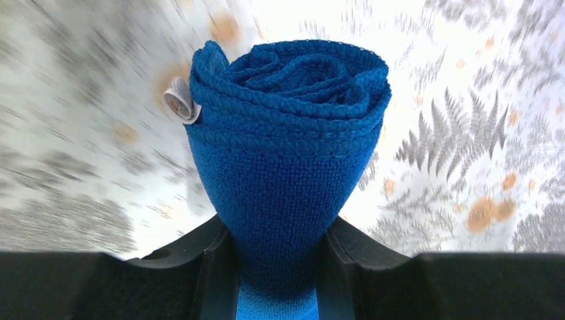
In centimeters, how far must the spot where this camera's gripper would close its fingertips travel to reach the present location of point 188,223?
11.8

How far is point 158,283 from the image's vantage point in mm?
47

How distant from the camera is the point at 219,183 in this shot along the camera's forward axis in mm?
90

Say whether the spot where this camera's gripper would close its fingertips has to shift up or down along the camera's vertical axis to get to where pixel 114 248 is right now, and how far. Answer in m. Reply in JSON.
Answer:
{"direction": "down", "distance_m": 0.047}

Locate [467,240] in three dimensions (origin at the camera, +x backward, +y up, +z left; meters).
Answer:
(-0.353, -0.097, -0.228)

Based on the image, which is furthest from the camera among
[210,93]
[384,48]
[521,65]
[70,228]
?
[521,65]

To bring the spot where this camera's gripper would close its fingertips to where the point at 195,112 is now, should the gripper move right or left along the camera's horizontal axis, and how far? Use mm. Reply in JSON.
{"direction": "left", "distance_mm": 23}

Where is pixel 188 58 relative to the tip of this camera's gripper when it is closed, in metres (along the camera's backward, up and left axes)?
(-0.056, 0.095, 0.066)

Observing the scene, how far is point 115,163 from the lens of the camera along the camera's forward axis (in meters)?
0.206

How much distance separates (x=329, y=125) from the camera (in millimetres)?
77

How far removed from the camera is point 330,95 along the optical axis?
9.3cm

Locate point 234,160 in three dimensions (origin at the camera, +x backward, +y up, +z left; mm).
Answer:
(-83, 1, 14)

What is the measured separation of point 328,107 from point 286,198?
2.9 centimetres

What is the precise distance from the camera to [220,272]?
0.080 metres

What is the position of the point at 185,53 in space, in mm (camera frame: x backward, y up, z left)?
(-204, 78, 70)

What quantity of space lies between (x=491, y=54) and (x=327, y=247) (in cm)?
32.1

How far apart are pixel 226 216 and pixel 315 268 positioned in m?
0.040

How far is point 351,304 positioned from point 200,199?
19.3 cm

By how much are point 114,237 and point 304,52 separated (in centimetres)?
20.2

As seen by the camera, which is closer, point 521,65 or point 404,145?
point 404,145

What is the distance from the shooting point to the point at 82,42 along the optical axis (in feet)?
0.602

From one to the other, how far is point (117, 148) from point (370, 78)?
187 mm

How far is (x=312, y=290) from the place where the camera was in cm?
11.5

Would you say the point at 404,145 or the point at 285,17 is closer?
the point at 285,17

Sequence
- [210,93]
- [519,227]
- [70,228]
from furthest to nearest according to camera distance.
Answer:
[519,227], [70,228], [210,93]

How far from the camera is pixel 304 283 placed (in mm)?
110

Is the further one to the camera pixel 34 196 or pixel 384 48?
pixel 384 48
